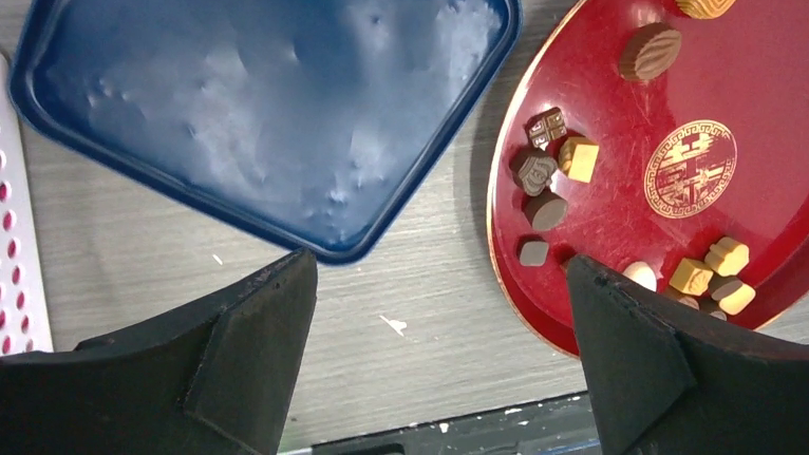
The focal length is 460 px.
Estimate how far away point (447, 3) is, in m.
0.235
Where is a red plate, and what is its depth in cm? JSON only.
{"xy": [788, 59], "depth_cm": 29.0}
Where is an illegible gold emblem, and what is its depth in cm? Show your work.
Position in the image: (692, 164)
Edges: (652, 207), (729, 131)
Size in the image = sqrt((729 - 652)^2 + (207 - 131)^2) = 108 px
True size ≈ 7.1 cm
Depth = focal length * true size / size in the image = 460 * 7.1 / 108 = 30.2 cm
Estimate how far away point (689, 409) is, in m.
0.074
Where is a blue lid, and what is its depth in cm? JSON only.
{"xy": [265, 75], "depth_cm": 23.2}
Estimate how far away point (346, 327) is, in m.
0.309
